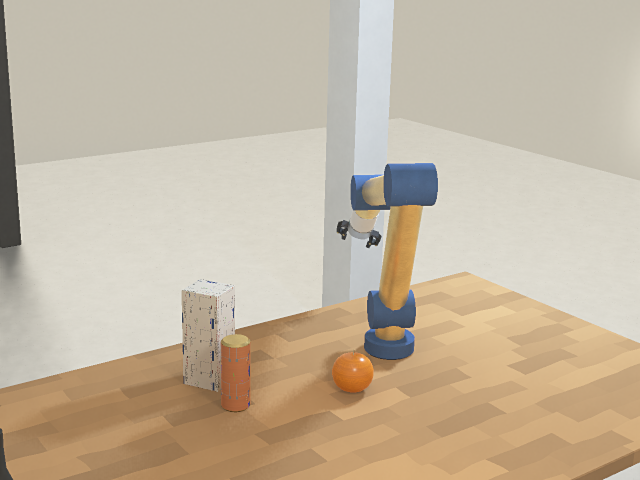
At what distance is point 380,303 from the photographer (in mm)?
1983

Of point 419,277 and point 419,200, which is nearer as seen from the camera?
point 419,200

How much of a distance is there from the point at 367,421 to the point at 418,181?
17.44 inches

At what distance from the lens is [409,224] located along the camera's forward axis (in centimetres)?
184.9

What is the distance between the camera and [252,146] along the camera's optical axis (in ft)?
22.48

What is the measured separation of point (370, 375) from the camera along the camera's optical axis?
184.1 centimetres

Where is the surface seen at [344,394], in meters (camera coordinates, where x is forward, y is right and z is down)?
(1.854, 0.046, 0.292)

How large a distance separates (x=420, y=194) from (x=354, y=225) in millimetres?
522

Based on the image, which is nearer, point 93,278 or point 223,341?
point 223,341

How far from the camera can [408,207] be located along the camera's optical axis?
1822 mm

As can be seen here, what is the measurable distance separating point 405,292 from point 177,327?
1999 millimetres

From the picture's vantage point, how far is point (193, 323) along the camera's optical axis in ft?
6.00

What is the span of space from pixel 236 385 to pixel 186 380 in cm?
15.8

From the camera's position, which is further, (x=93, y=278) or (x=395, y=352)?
(x=93, y=278)

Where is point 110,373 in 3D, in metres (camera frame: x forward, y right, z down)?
(1.915, -0.409, 0.261)

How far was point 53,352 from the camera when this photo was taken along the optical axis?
3.57 m

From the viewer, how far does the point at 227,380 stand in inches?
69.16

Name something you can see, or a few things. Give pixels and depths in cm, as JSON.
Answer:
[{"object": "can", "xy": [235, 373], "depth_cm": 174.9}]
